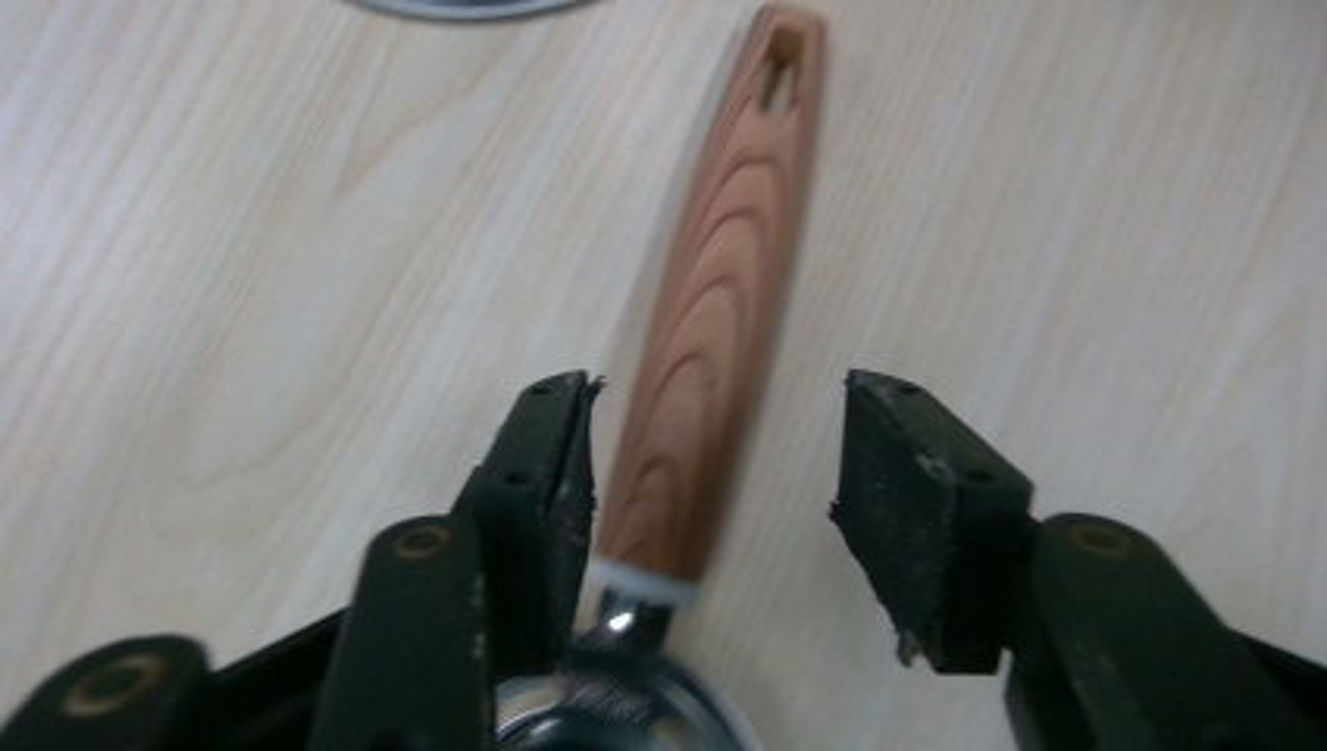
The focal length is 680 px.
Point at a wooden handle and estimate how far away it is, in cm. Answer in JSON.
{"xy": [715, 305], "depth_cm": 13.9}
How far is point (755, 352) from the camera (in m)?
0.140
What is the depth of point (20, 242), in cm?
15.6
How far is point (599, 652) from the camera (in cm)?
12.1
